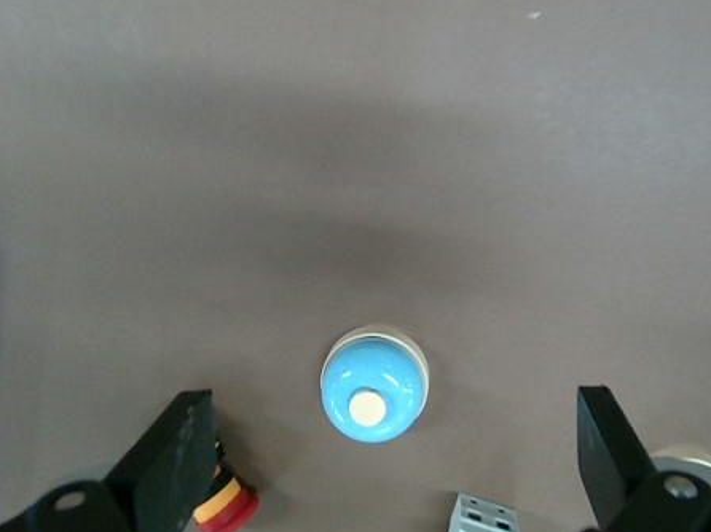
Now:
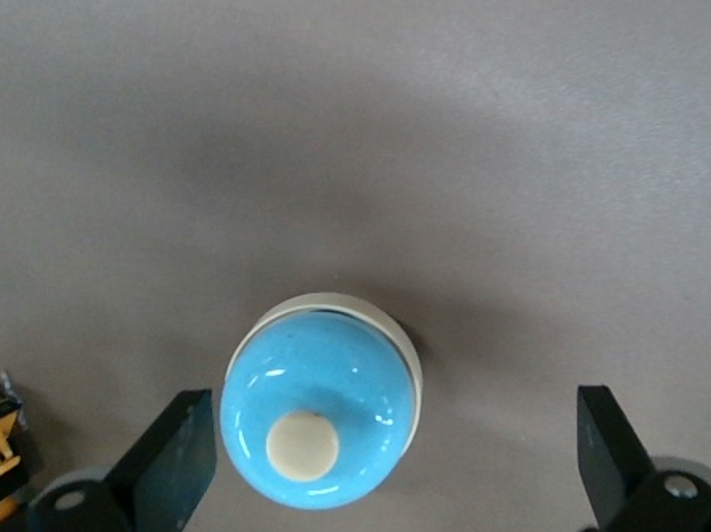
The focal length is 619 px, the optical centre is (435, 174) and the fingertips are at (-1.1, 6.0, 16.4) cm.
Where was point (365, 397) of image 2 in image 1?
[396, 381]
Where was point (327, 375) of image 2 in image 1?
[374, 373]
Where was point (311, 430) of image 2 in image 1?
[370, 399]
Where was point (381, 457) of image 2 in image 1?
[409, 409]
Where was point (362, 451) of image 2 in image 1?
[399, 407]
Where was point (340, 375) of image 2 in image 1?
[381, 372]
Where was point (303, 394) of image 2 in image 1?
[363, 384]
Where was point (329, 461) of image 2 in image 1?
[381, 413]
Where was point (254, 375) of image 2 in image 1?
[336, 377]
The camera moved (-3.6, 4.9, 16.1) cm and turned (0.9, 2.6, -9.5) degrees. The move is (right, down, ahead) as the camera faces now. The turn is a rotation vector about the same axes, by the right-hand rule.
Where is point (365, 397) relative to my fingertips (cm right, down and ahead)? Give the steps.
Match in image 1: (396, 381)
Lens distortion: small
Corrected for the turn = (396, 381) rotated by (-0.9, -2.6, 9.5) degrees = (333, 381)
Parallax in x = 333 − 365 = -32 px
Pixels from centre = 333 − 435 = -102 px
Depth = (focal length × move right − pixels from centre × move ahead) / parallax = (619 × (-3.6) − (-102) × 16.1) / (-32) = (-2228.4 − (-1642.2)) / (-32) = -586.2 / (-32) = 18.3 cm
Right of the camera = (x − centre x) × depth / focal length = (365 − 435) × 18.3 / 619 = -2.1 cm
Down from the camera = (y − centre y) × depth / focal length = (397 − 174) × 18.3 / 619 = 6.6 cm
From the fingertips = (right, down, depth) − fingertips = (-2.1, 6.6, 18.3) − (-1.1, 6.0, 16.4) = (-1.0, 0.6, 1.9) cm
Between the fingers? no
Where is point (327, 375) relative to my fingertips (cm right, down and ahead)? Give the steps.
Match in image 1: (374, 373)
Lens distortion: small
Corrected for the turn = (374, 373) rotated by (-0.9, -2.6, 9.5) degrees = (312, 370)
Parallax in x = 312 − 327 = -15 px
Pixels from centre = 312 − 435 = -123 px
Depth = (focal length × move right − pixels from centre × move ahead) / parallax = (619 × (-3.6) − (-123) × 16.1) / (-15) = (-2228.4 − (-1980.3)) / (-15) = -248.1 / (-15) = 16.5 cm
Right of the camera = (x − centre x) × depth / focal length = (327 − 435) × 16.5 / 619 = -2.9 cm
Down from the camera = (y − centre y) × depth / focal length = (375 − 174) × 16.5 / 619 = 5.4 cm
From the fingertips = (right, down, depth) − fingertips = (-2.9, 5.4, 16.5) − (-1.1, 6.0, 16.4) = (-1.8, -0.6, 0.1) cm
Between the fingers? yes
